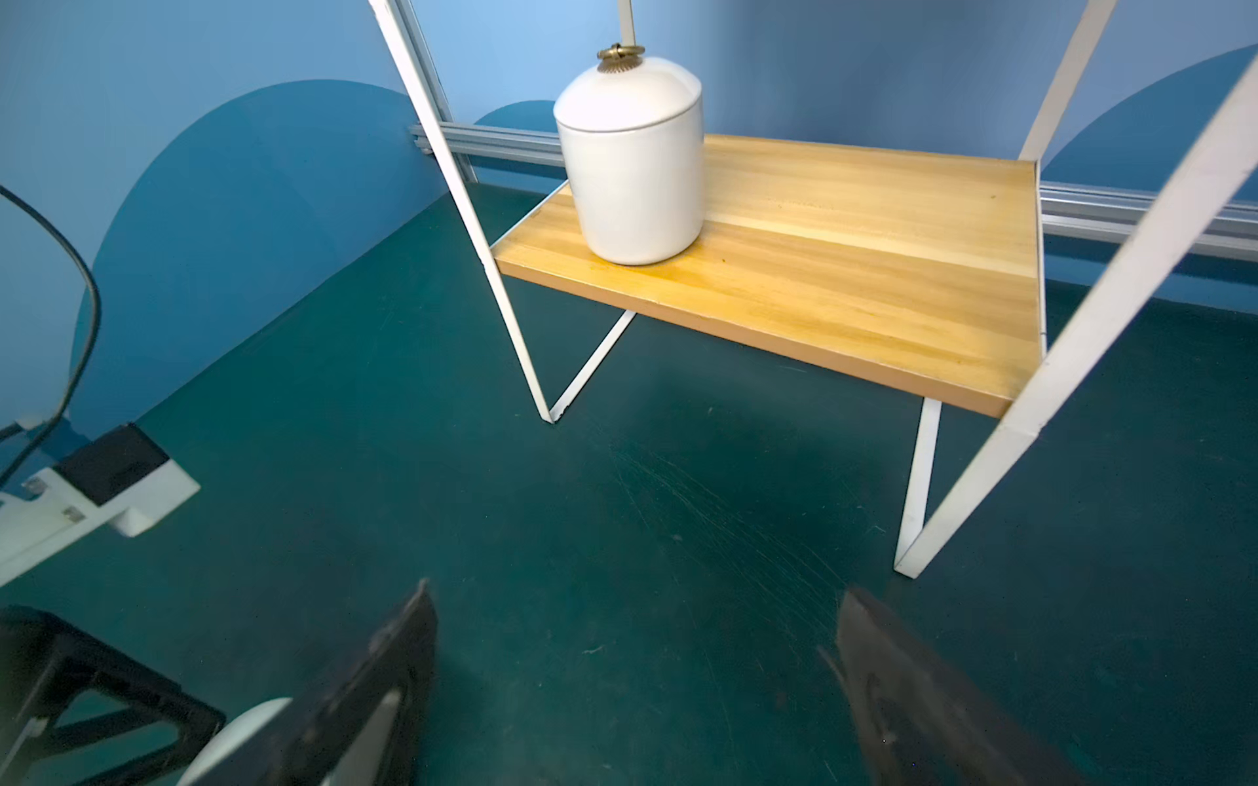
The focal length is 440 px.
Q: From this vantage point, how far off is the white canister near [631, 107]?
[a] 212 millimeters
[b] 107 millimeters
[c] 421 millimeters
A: a
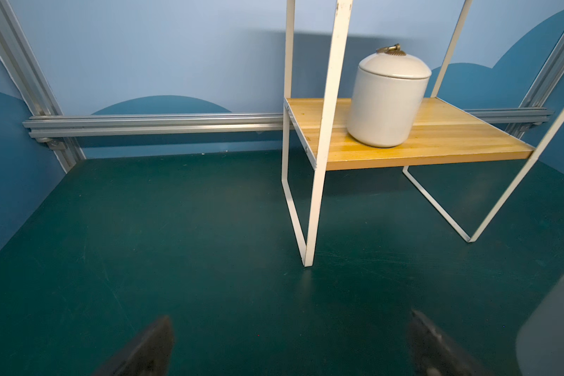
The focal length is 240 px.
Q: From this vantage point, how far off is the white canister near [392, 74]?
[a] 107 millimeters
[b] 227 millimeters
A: b
